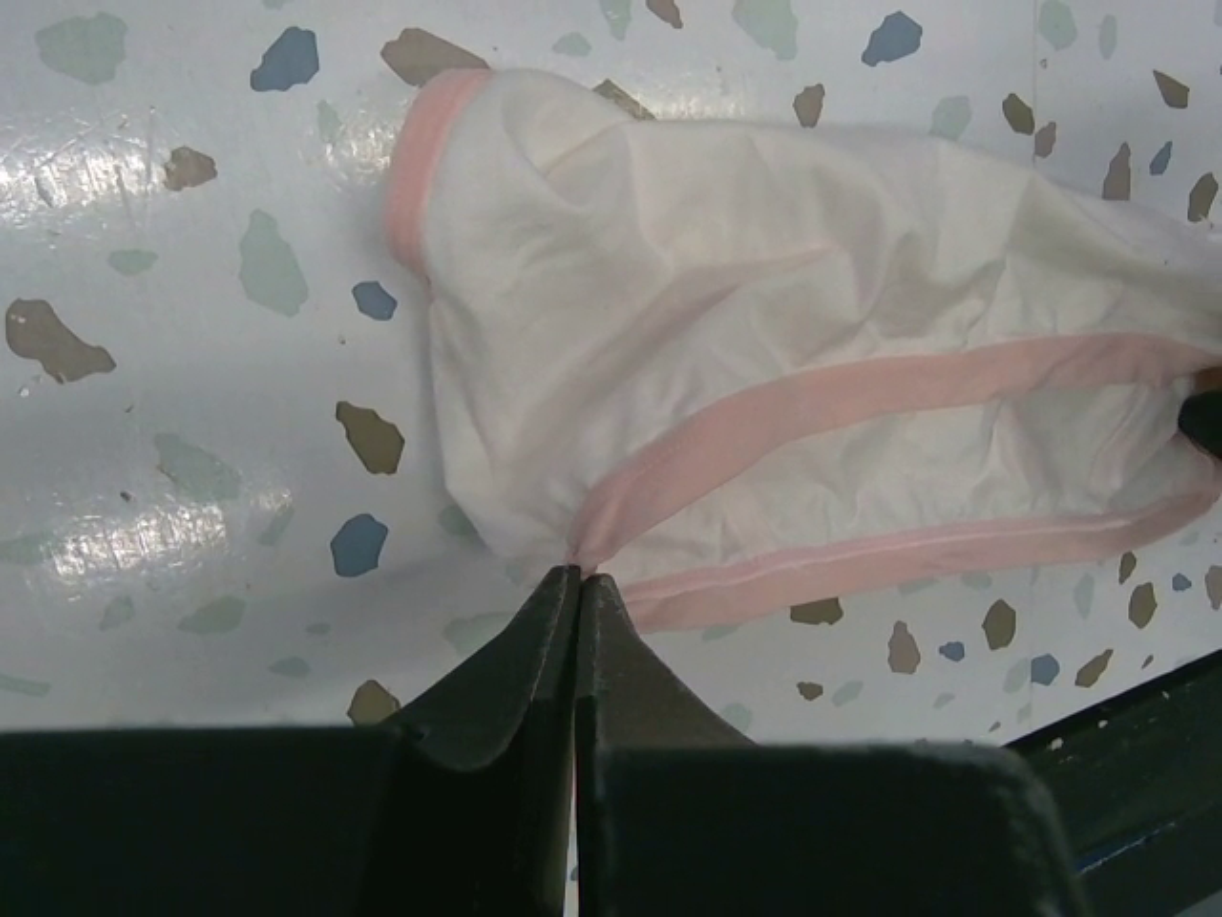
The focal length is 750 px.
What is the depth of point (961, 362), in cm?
20.7
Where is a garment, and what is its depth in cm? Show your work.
Location: (757, 367)
Edges: (758, 613), (838, 129)
Apparent span = √((838 − 758)² + (613 − 129)²) = 491 px
True span ≈ 12.9 cm
Distance from the camera = focal length × true span / apparent span = 750 × 12.9 / 491 = 19.7 cm
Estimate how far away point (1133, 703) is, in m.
0.29
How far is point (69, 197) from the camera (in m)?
0.14
